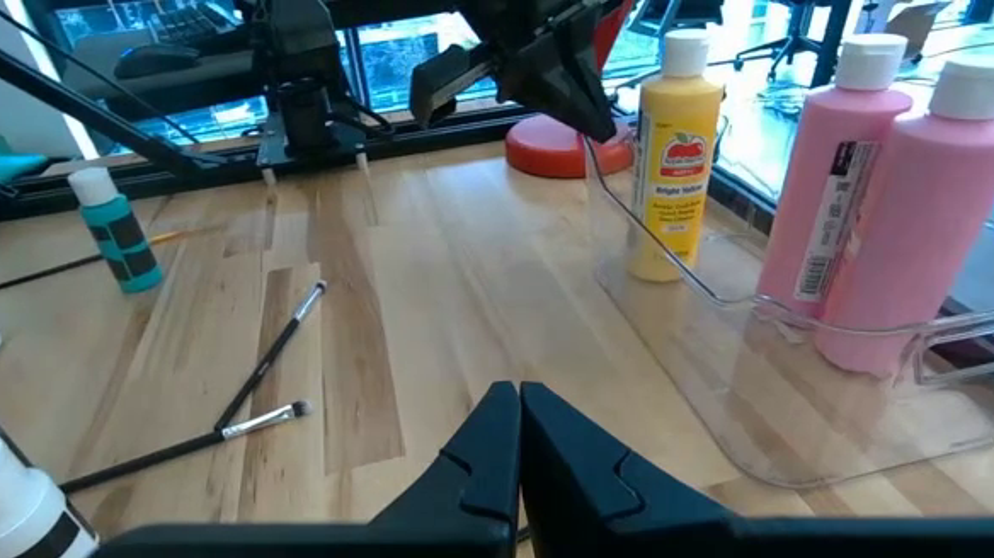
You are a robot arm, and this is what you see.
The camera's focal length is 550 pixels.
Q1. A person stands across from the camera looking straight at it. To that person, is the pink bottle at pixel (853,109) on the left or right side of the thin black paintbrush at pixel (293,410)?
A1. left

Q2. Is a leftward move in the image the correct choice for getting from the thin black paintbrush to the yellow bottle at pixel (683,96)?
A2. no

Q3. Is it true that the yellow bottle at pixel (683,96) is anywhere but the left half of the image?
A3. yes

